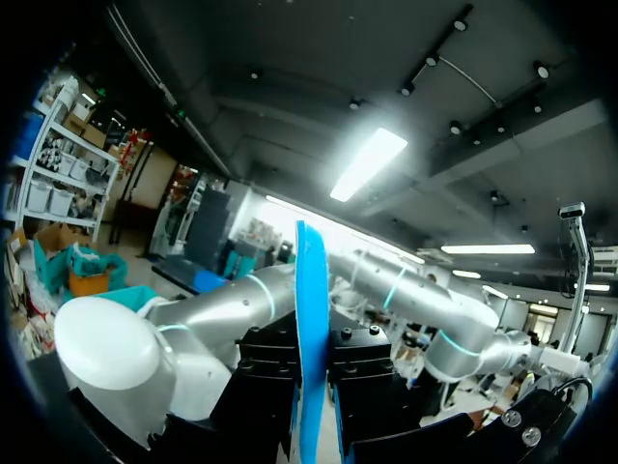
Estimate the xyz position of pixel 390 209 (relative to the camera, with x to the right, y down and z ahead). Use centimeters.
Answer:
(179.8, -67.9, 456.6)

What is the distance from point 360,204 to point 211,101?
4.047m

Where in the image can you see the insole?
(311, 329)

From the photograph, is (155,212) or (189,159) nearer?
(155,212)

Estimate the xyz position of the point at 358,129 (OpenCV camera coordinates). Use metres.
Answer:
(0.617, -1.513, 2.511)

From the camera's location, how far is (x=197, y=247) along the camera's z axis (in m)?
1.692

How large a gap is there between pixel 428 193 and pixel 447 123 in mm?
1642

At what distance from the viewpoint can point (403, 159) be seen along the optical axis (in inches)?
105.89

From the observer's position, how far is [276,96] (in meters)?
2.355

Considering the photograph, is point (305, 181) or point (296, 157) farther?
point (305, 181)

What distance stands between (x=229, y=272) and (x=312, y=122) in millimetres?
2352

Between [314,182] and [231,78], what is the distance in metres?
3.185

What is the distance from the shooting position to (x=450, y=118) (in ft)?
5.155

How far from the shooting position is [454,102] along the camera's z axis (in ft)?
4.437

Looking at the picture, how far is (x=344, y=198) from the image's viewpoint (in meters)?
3.300

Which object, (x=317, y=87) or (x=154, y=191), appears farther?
(x=154, y=191)

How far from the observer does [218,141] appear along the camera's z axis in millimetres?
3616

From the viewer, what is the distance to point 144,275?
266.6cm
